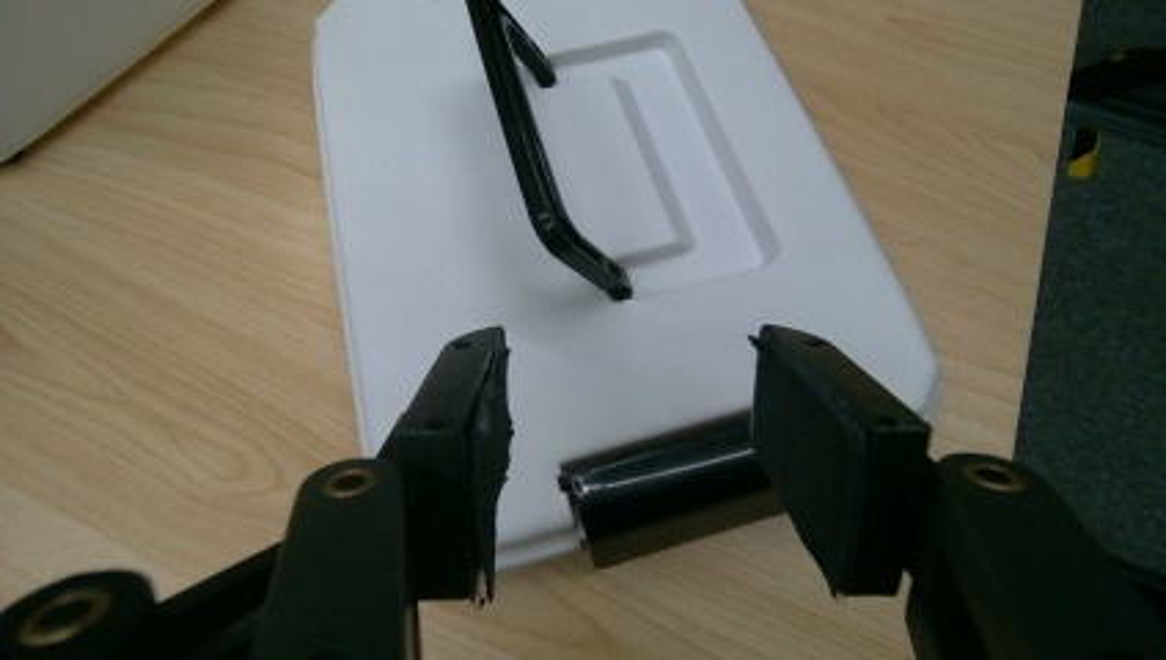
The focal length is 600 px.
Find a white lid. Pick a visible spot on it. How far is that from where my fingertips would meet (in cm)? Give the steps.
Where the fingertips would meet: at (629, 364), depth ≈ 11.2 cm
White lid: at (438, 248), depth ≈ 19.7 cm
Forward = object depth - fingertip depth = 19.7 - 11.2 = 8.5 cm
Right of the fingertips ≈ -5.6 cm
Down from the fingertips ≈ -3.3 cm
Total distance = √(forward² + right² + down²) = √(8.5² + (-5.6)² + (-3.3)²) = 10.7 cm
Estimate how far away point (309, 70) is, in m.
0.265
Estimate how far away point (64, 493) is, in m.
0.193
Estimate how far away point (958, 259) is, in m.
0.221
